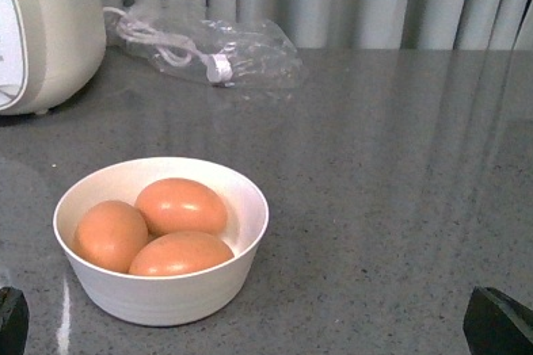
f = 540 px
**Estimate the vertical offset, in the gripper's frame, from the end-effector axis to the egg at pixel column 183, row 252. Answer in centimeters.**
10.1 centimeters down

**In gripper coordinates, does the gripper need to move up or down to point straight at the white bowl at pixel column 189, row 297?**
down

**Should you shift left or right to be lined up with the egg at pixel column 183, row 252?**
left

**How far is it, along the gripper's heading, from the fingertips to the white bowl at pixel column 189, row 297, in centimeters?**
roughly 12.9 centimeters

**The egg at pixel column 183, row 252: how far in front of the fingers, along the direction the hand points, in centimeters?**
roughly 14.6 centimeters

